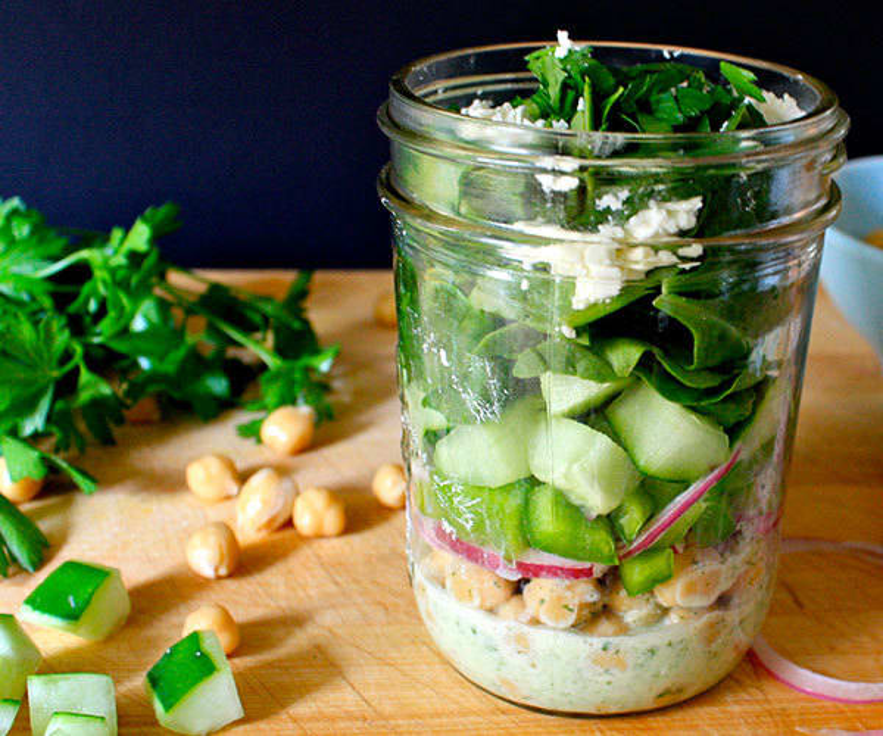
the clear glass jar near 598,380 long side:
13 cm
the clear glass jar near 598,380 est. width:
8 cm
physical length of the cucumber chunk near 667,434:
2 cm
